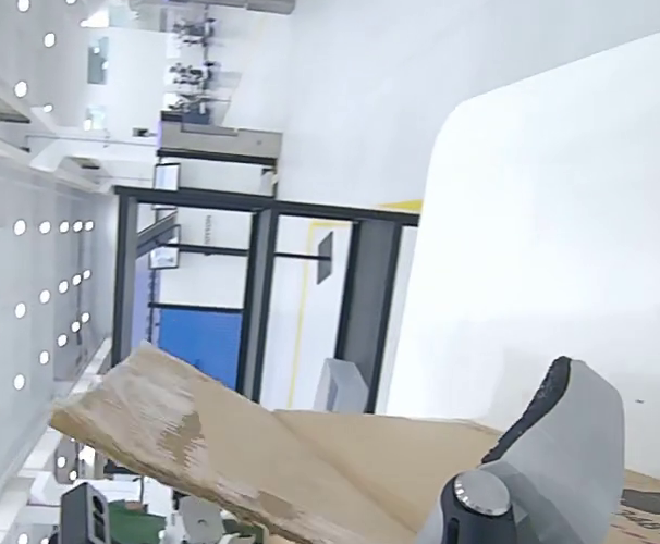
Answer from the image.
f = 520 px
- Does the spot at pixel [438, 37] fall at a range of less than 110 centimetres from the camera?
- no
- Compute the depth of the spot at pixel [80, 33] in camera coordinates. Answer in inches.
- 218.1 inches
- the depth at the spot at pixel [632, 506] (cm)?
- 19.6 centimetres
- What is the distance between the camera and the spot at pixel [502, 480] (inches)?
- 3.4 inches
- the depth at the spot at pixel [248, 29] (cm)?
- 556.8 centimetres
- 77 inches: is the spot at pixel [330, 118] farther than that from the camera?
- yes
